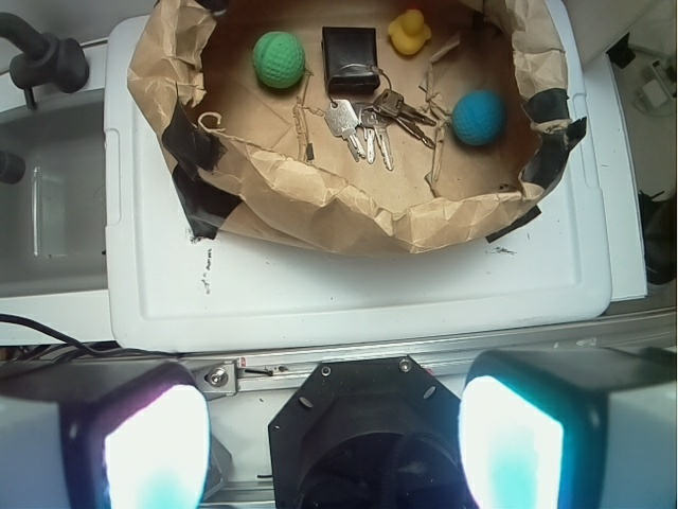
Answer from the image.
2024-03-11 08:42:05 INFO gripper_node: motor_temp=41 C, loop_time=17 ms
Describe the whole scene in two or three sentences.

An open brown paper bag with black tape on it rests on a white plastic surface, holding two balls, a yellow rubber duck, a bunch of keys and a black wallet-like item. A grey sink with a dark tap is on the left. Parts of a black gripper with brightly glowing ends are at the bottom.

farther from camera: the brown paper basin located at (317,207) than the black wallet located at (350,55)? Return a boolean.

false

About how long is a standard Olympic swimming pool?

50 metres

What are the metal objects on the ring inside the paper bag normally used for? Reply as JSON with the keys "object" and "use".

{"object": "keys", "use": "opening and closing locks"}

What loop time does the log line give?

The loop time is 17 ms.

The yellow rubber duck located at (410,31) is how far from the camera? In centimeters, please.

roughly 26.8 cm

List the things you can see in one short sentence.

I can see a paper bag, a green ball, a blue ball, a rubber duck, keys, a black wallet-like item and a sink.

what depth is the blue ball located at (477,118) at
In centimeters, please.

roughly 25.4 cm

